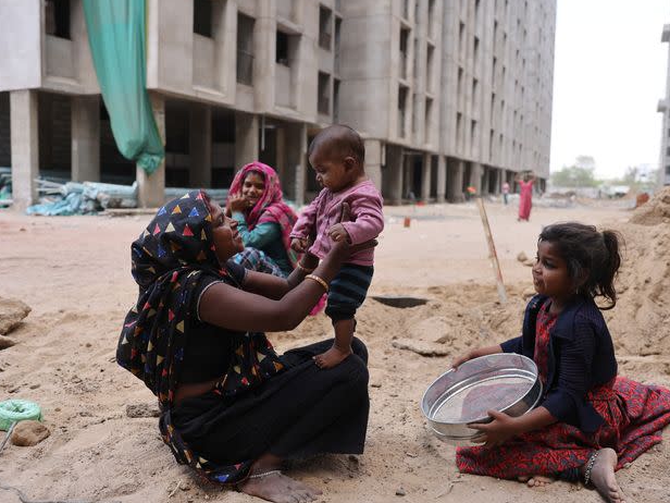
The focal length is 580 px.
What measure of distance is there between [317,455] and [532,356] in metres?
1.01

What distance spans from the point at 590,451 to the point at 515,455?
283 mm

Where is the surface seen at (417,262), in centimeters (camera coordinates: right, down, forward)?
(121, 17, 847)

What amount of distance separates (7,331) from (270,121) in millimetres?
17880

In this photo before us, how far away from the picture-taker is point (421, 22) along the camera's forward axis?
2820 cm

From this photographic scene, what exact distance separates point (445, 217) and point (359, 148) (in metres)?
17.3

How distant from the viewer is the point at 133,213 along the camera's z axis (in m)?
14.8

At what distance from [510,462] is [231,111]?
19.3m

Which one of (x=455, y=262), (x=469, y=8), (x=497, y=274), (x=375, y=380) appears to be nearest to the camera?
(x=375, y=380)

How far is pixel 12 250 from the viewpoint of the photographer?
8.28 meters

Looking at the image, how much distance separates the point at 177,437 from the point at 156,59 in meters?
14.3

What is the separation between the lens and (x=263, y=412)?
2.15m

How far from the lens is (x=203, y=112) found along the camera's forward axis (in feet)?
64.7

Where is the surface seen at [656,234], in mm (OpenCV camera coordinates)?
(2650, -139, 4686)

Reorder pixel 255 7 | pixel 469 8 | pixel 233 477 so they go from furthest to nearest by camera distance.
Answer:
1. pixel 469 8
2. pixel 255 7
3. pixel 233 477

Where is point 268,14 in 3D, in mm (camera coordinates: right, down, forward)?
(-2119, -7536, 18515)

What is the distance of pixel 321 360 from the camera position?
223 cm

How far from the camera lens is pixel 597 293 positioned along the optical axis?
7.60 feet

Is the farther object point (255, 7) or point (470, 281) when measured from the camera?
point (255, 7)

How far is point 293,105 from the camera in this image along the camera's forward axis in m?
20.7

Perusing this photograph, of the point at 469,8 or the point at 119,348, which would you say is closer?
the point at 119,348

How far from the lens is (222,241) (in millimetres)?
2046

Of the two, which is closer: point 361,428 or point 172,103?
point 361,428
